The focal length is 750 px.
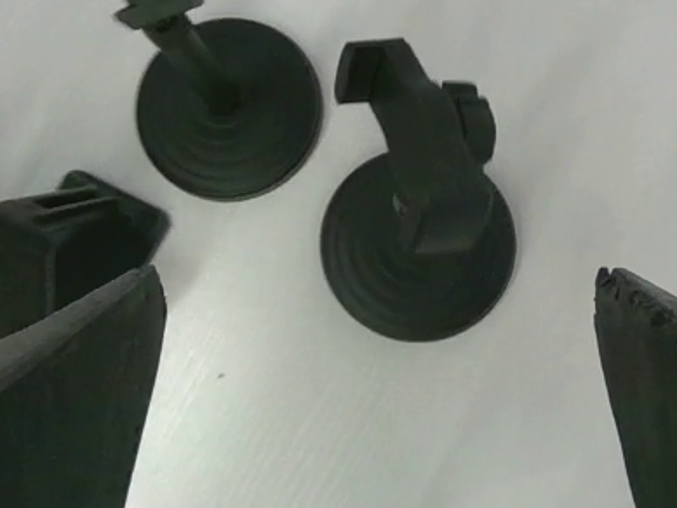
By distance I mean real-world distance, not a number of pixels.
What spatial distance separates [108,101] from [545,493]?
1.131ft

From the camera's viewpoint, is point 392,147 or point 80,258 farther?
point 80,258

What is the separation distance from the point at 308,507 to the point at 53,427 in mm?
346

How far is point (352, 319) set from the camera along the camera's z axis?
1.440 feet

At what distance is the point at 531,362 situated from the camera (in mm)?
427

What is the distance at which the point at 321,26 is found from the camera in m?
0.461

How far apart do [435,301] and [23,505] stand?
1.122 feet

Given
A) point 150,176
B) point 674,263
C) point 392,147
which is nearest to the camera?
point 392,147

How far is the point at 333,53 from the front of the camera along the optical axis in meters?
0.458

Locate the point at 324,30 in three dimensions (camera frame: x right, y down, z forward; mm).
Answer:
(-8, -139, 461)

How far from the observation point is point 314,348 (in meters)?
0.439

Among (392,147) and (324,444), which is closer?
(392,147)

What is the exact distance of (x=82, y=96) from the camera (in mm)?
469

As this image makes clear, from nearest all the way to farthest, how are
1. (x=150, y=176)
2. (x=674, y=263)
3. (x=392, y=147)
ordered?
(x=392, y=147) → (x=674, y=263) → (x=150, y=176)

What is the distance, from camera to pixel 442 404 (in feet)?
1.407

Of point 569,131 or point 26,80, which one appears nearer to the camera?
point 569,131

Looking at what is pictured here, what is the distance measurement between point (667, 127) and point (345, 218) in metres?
0.201

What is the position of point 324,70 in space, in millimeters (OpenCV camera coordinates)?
(-8, -113, 457)

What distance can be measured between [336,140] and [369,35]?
70 mm

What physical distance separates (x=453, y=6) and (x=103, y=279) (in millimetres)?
268

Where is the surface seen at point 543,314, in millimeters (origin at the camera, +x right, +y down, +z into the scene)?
(119, 34, 430)

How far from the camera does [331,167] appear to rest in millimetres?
450

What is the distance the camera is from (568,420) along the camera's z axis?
42.2cm
